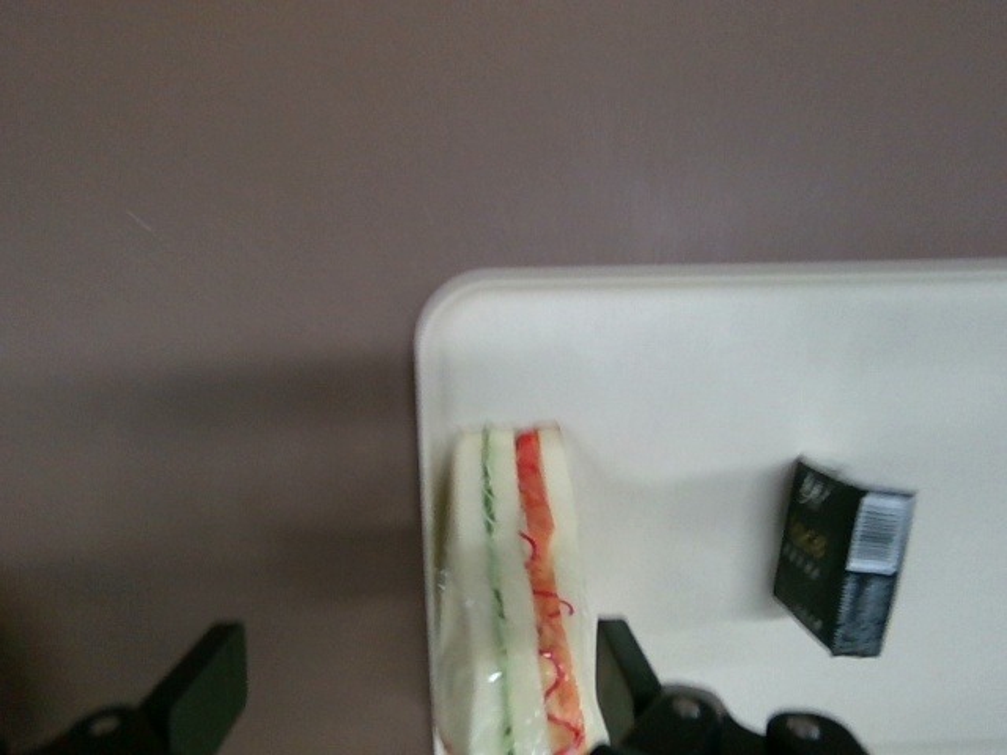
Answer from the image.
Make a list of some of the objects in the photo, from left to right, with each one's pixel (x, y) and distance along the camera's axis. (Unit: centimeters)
- wrapped sandwich: [515, 639], 21.1 cm
- white tray: [685, 401], 29.3 cm
- small black box: [844, 538], 24.4 cm

